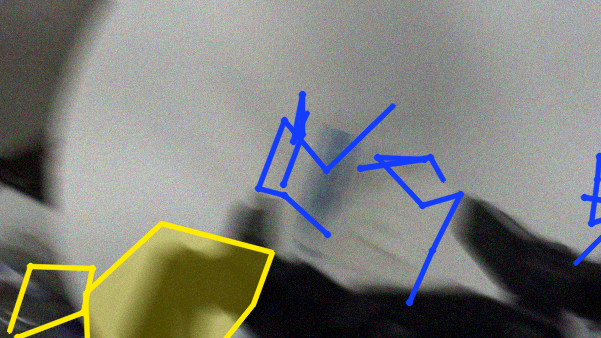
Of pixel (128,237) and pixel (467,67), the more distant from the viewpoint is pixel (128,237).
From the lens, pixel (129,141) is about 403 millimeters away.
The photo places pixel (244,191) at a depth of 417 millimeters.
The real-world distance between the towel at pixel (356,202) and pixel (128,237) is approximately 305 millimeters.
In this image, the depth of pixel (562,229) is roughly 387 millimeters.
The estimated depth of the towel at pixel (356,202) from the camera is 369 millimeters.
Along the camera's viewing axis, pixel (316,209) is 393 millimeters out.
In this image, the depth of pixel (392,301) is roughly 92 millimeters.
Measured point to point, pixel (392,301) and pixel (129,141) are 390 millimeters apart.
